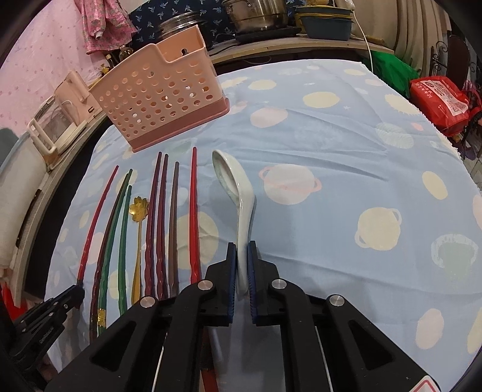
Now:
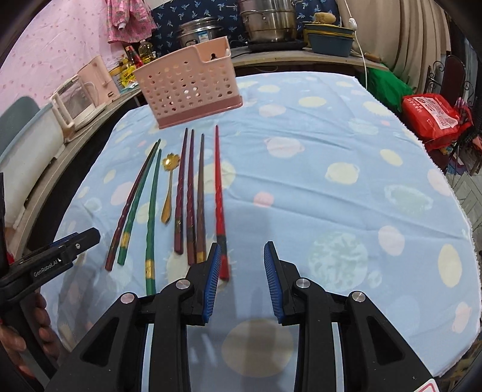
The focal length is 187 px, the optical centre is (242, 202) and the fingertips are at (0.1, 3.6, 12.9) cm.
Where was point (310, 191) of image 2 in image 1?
[332, 272]
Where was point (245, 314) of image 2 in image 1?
out of view
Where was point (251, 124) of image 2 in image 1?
[240, 143]
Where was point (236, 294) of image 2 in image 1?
out of view
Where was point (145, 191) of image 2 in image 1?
[114, 250]
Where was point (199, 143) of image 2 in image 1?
[172, 179]
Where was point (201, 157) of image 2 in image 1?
[173, 203]
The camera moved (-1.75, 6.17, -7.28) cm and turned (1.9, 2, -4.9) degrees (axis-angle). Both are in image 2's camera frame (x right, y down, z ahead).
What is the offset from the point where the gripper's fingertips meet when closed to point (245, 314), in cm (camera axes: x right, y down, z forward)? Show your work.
In image 1: out of view, so can't triangulate
Depth by eye ~ 12.0 cm
Right of the camera ~ 0.3 cm
Down from the camera ~ 8.2 cm
Offset = (right, down, depth) - fingertips = (0.3, 8.2, 12.0) - (0.1, 3.6, 12.9) = (0.2, 4.6, -0.9) cm
Is that point where the fingertips would close? no
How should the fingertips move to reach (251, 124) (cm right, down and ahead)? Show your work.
In image 1: (240, 143)
Lens distortion: too large to triangulate
Depth by eye ~ 27.0 cm
Right of the camera ~ 1.4 cm
Down from the camera ~ -12.0 cm
Offset = (right, down, depth) - fingertips = (1.4, -12.0, 27.0) - (0.1, 3.6, 12.9) = (1.3, -15.6, 14.1) cm
Is that point where the fingertips would close? no
